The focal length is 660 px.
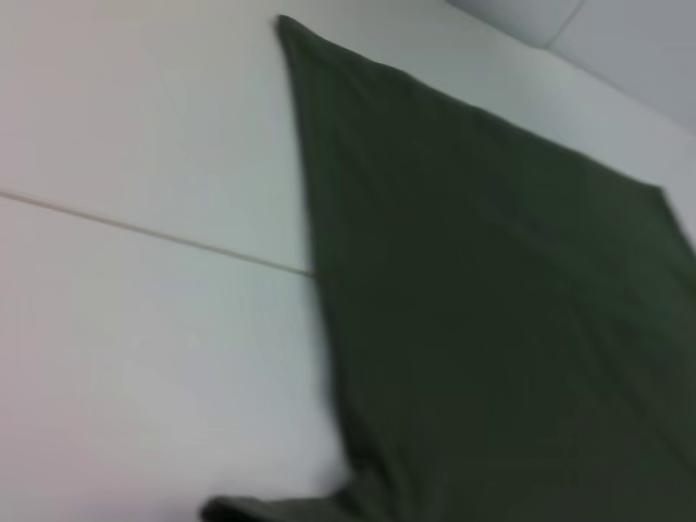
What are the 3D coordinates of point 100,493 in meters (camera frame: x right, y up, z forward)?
(-0.086, -0.082, 0.241)

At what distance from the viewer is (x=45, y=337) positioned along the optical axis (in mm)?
270

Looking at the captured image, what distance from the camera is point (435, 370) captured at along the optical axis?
380 millimetres

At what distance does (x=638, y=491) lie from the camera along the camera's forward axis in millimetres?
410

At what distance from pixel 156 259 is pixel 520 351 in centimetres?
24.4

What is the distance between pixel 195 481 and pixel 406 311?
0.178m

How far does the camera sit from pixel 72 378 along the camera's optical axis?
0.264 metres

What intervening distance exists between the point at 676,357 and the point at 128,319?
45.2 cm

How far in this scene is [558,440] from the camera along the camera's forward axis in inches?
15.74

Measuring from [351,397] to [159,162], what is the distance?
170 mm

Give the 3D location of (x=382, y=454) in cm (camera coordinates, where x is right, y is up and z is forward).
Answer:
(2.0, -9.0, 31.7)

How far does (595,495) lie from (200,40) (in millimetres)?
399

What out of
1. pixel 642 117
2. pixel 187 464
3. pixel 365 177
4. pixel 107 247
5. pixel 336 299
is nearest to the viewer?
pixel 187 464

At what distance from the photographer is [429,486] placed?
1.045 ft

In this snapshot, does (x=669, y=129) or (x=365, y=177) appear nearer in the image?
(x=365, y=177)

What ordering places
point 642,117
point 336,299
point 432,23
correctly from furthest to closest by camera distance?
point 642,117, point 432,23, point 336,299

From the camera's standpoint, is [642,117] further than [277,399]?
Yes

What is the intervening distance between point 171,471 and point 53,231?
0.410 ft

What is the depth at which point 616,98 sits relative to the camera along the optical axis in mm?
993

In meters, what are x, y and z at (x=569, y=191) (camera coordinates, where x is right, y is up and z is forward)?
(0.223, 0.071, 0.651)

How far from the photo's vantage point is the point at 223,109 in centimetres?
44.4

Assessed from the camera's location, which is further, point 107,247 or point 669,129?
point 669,129

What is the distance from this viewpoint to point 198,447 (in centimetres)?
27.3
